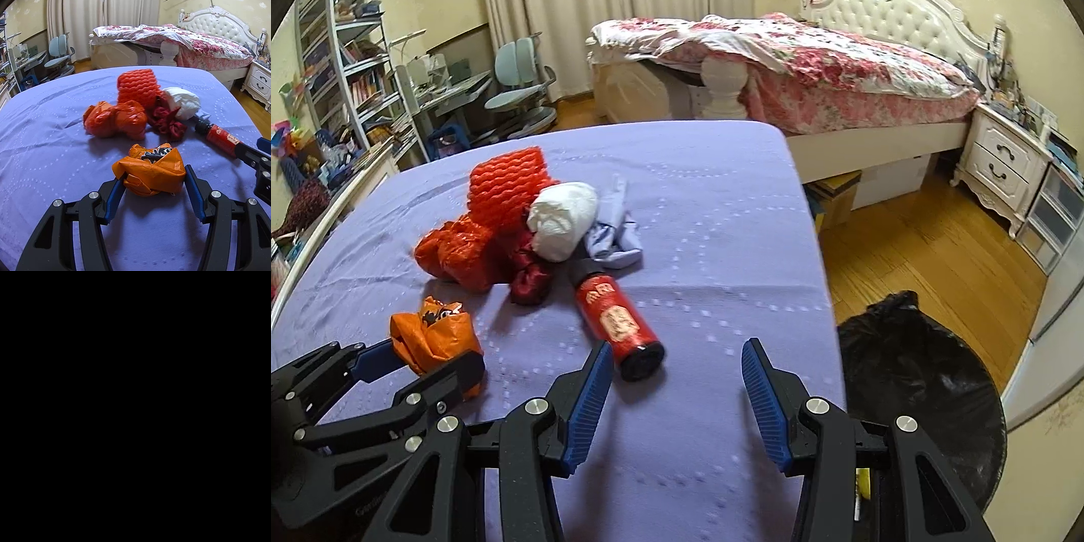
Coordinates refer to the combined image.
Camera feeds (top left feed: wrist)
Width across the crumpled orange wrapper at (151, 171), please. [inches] That'd be about 1.6 inches.
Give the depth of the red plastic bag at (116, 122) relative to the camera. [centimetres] The red plastic bag at (116, 122) sits about 13.9 centimetres away.
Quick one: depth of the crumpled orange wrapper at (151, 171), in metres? Maybe 0.096 metres.
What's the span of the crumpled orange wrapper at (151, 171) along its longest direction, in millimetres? Roughly 58 millimetres at its longest.
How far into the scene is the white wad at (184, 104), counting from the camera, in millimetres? 156 millimetres.
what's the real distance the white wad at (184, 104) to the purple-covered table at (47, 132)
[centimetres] Just about 21.4 centimetres.
